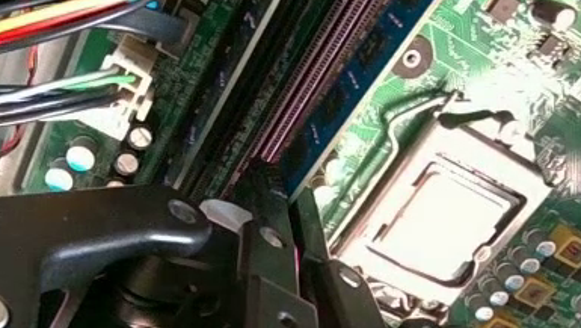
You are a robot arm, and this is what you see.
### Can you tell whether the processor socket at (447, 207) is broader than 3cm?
yep

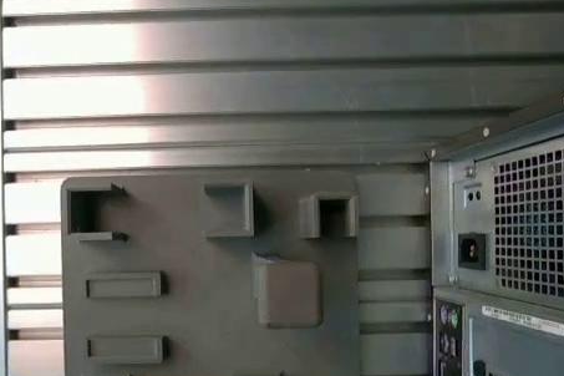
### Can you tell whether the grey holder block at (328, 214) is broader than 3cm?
yep

